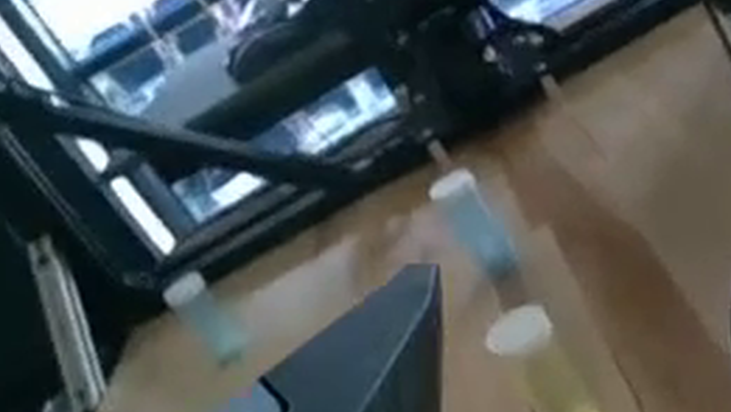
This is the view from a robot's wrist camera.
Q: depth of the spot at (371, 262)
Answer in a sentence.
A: Judging by eye, the spot at (371, 262) is 657mm from the camera.
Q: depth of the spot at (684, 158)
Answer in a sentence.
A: Judging by eye, the spot at (684, 158) is 519mm from the camera.
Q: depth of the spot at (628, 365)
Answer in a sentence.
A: Judging by eye, the spot at (628, 365) is 398mm from the camera.
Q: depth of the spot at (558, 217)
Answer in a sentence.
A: Judging by eye, the spot at (558, 217) is 551mm from the camera.
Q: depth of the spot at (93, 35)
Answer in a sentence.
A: Judging by eye, the spot at (93, 35) is 3308mm from the camera.
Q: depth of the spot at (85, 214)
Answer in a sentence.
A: Judging by eye, the spot at (85, 214) is 805mm from the camera.
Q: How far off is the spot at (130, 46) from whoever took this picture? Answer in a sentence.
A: The spot at (130, 46) appears at a camera distance of 3422mm.
